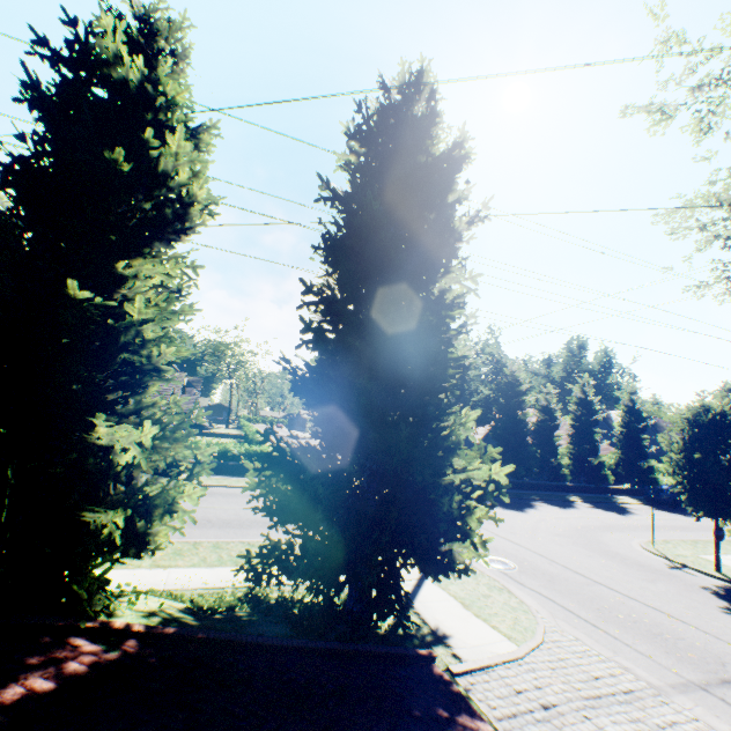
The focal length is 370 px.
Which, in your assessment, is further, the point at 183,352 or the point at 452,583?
the point at 452,583

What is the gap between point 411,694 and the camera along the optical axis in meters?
5.39

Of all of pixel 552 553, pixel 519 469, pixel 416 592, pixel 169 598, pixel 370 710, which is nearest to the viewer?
pixel 370 710

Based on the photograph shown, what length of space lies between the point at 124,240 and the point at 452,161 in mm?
6857

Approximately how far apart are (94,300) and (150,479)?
3325mm

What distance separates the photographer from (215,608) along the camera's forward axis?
6.54 meters

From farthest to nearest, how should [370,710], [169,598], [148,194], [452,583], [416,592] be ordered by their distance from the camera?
[452,583] > [416,592] > [169,598] > [148,194] > [370,710]

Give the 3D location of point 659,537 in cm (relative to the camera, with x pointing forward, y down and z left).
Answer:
(1832, 849, -1456)

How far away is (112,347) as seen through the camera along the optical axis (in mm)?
5419

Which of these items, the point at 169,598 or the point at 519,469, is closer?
the point at 169,598

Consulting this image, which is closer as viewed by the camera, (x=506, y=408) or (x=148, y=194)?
(x=148, y=194)

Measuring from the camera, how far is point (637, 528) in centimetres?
1997

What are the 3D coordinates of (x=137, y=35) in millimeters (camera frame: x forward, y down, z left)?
(6542, -5852, 4045)

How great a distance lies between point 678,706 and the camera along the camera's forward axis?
5.92 metres

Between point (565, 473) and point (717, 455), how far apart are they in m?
20.0

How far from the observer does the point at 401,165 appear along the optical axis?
7.93m

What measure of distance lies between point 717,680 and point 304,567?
789 centimetres

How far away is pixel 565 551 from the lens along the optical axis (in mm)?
14035

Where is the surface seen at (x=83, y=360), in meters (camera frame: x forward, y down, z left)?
(6.30, -0.09, 4.79)

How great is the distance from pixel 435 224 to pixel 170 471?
691 cm

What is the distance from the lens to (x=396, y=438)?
5929 millimetres

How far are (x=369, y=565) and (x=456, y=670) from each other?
8.83 ft

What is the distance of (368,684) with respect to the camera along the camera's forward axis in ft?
17.6
